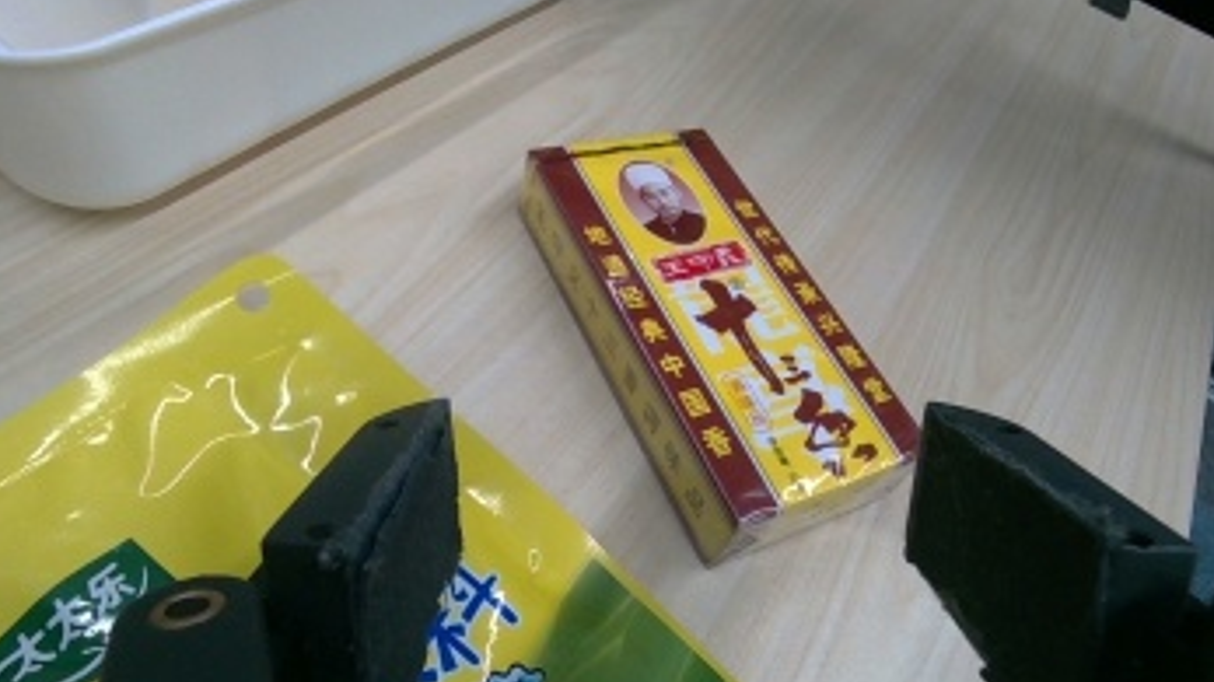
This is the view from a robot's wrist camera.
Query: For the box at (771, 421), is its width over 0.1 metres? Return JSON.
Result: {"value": false}
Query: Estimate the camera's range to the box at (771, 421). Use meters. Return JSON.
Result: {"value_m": 0.176}
